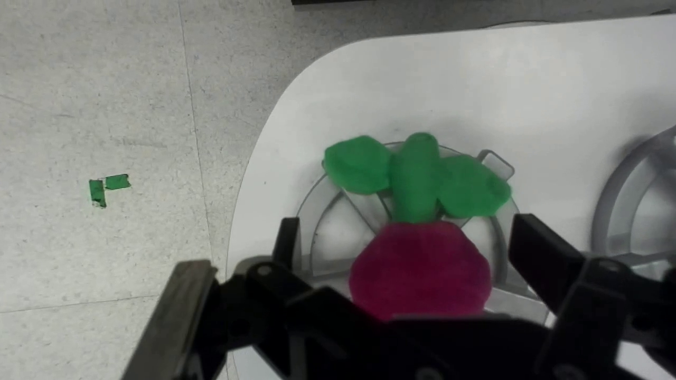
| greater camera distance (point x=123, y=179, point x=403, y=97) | Point x=123, y=179. |
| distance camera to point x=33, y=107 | 69.8 centimetres. |
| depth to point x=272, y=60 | 68.5 centimetres. |
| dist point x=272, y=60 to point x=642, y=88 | 57.3 centimetres. |
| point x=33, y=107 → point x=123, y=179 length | 20.8 centimetres. |
